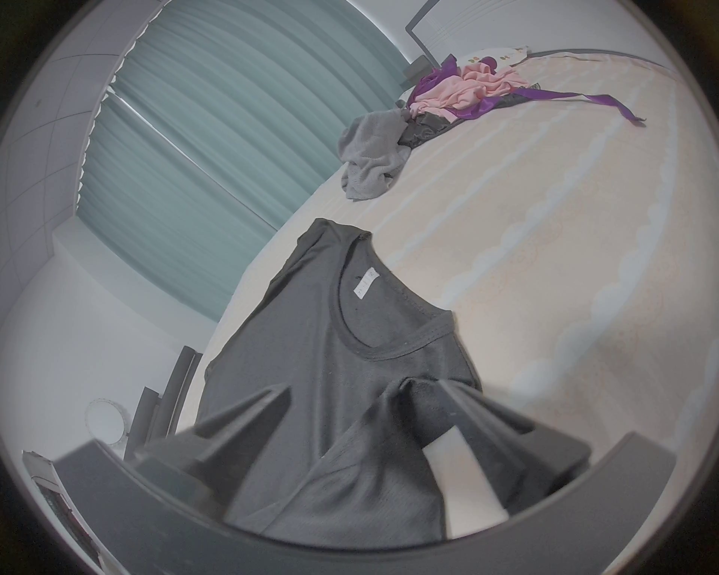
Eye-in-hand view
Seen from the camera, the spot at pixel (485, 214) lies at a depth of 0.140 m.
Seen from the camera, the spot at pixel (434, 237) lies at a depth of 0.169 m.
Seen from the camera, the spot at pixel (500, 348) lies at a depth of 0.087 m.
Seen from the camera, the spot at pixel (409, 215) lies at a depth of 0.219 m.
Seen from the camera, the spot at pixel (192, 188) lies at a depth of 1.214 m.
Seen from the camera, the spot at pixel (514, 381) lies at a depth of 0.073 m.
